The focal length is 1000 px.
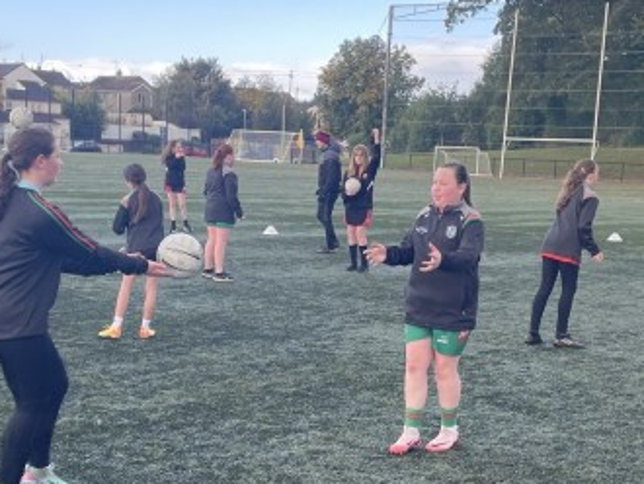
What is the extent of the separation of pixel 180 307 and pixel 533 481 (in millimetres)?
7347

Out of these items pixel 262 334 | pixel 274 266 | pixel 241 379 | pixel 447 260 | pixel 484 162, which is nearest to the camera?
pixel 447 260

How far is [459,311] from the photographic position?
6.81 metres

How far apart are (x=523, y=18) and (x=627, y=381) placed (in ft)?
163

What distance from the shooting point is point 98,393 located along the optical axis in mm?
8564

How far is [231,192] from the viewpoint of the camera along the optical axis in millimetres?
14667

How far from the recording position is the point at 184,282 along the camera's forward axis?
14916mm

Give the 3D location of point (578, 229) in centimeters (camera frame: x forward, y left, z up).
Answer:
(1093, -278, 12)

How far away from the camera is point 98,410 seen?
8.01 m

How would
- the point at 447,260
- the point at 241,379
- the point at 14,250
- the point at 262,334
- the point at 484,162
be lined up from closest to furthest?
the point at 14,250
the point at 447,260
the point at 241,379
the point at 262,334
the point at 484,162

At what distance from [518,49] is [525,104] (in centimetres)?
305

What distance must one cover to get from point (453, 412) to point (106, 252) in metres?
2.78

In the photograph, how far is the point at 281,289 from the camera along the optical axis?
1483 centimetres

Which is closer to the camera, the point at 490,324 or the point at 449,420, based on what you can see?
the point at 449,420

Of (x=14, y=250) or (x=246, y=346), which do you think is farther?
(x=246, y=346)

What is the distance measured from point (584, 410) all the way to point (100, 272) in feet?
14.7

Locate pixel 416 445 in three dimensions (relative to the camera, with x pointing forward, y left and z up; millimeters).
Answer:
(7186, -692, -1490)

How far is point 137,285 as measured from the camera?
14.7 metres

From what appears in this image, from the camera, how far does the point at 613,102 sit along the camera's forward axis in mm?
53207

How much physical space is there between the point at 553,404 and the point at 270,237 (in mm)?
14145

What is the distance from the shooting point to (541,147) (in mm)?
57281

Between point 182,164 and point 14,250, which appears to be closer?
point 14,250

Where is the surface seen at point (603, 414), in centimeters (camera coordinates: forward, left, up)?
(826, -236, -145)
